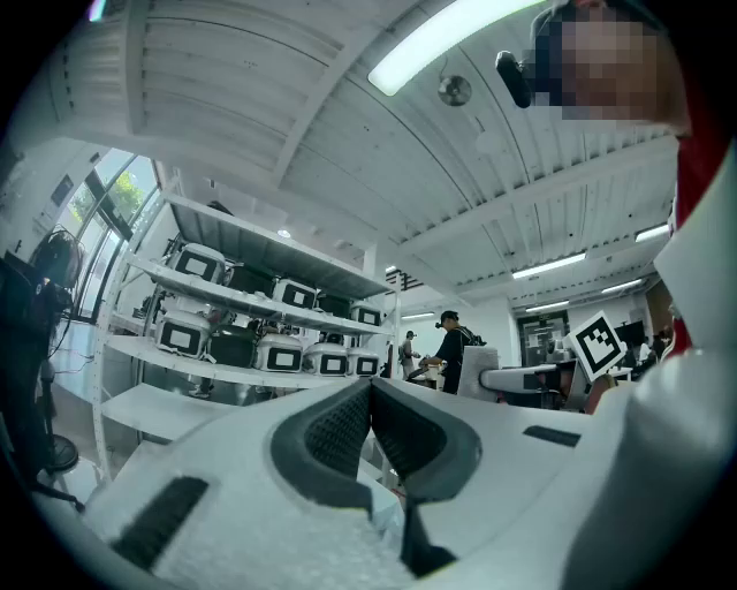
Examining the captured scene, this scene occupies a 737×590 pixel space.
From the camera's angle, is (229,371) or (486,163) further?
(486,163)

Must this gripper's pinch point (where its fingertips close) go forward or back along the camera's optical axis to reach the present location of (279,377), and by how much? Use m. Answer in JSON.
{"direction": "forward", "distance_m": 0.762}

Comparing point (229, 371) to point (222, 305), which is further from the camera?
point (222, 305)

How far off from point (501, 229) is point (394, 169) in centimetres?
171.8

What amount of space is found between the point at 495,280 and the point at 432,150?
10.048 feet

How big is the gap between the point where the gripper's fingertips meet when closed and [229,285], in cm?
111.3

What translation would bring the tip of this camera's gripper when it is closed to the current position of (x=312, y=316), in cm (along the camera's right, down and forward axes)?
(-36.2, 10.1, 97.2)

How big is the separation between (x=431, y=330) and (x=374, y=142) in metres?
5.04

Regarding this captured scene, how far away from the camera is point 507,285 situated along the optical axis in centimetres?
354.8

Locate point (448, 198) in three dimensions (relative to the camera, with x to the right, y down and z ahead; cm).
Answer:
(95.9, -111.4, 180.5)

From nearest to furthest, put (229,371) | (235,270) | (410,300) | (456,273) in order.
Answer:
(229,371) < (235,270) < (456,273) < (410,300)

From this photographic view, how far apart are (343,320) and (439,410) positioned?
3.888 feet

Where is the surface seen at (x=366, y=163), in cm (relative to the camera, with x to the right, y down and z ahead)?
(-0.9, -130.8, 151.4)

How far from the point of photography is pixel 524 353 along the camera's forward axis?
4471 mm

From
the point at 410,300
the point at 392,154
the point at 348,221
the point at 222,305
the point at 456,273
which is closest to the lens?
the point at 222,305

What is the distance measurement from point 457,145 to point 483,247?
175.2cm

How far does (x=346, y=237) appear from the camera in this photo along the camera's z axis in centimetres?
222.4

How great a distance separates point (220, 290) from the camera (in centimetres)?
76.2

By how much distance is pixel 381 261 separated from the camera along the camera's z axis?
238.4 centimetres

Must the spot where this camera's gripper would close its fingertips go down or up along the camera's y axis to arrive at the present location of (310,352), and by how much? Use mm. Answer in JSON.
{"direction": "down", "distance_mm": 407}

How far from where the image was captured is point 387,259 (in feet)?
8.35

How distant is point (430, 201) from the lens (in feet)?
6.19

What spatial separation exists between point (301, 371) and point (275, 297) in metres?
0.59

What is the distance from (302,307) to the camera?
1196mm

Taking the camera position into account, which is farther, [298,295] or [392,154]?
[392,154]

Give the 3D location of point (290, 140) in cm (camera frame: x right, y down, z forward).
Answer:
(-64.1, -127.4, 109.7)

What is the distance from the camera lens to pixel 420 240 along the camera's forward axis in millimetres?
2448
